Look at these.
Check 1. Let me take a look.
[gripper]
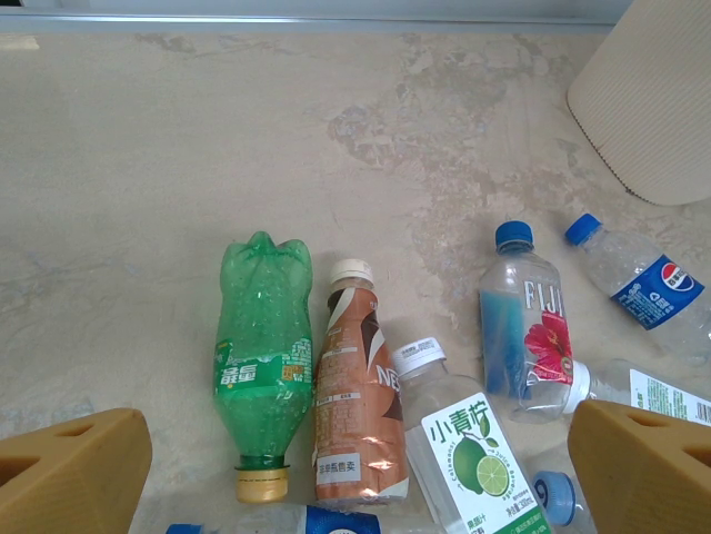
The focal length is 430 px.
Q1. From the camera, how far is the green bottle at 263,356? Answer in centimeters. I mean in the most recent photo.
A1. 25.2

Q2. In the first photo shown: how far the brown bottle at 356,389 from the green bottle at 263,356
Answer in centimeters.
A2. 5.8

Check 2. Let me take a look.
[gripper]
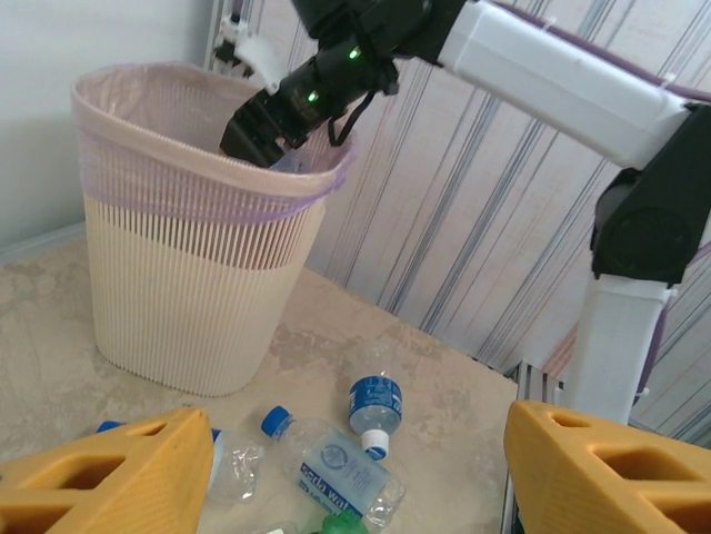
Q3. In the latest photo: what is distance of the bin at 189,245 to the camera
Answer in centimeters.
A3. 38.5

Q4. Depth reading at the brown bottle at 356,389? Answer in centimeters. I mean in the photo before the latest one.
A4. 25.6

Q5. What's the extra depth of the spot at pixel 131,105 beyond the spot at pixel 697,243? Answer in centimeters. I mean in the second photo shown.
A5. 14.3

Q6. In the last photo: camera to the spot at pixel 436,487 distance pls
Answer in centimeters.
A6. 50.6

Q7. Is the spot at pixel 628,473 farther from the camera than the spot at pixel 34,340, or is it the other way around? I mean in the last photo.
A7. spot at pixel 34,340

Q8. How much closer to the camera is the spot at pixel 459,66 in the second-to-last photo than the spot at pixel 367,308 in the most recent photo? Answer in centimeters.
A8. 24.0

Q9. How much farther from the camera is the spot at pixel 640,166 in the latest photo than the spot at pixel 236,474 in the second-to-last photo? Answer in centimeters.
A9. 5.4

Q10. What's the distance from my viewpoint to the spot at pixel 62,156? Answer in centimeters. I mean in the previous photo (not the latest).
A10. 34.1

